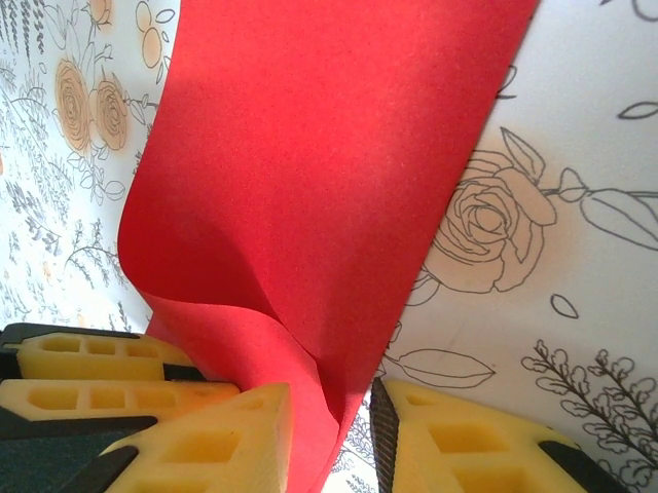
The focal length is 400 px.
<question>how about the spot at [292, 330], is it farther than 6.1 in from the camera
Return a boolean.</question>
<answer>False</answer>
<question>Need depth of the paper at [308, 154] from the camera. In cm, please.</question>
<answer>Approx. 9.0 cm.</answer>
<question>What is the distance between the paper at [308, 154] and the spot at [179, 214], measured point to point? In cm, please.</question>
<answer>Approx. 5.6 cm.</answer>
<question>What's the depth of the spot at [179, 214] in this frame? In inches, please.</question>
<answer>Approx. 4.9 in.</answer>
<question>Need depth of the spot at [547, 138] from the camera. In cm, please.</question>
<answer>Approx. 6.0 cm.</answer>
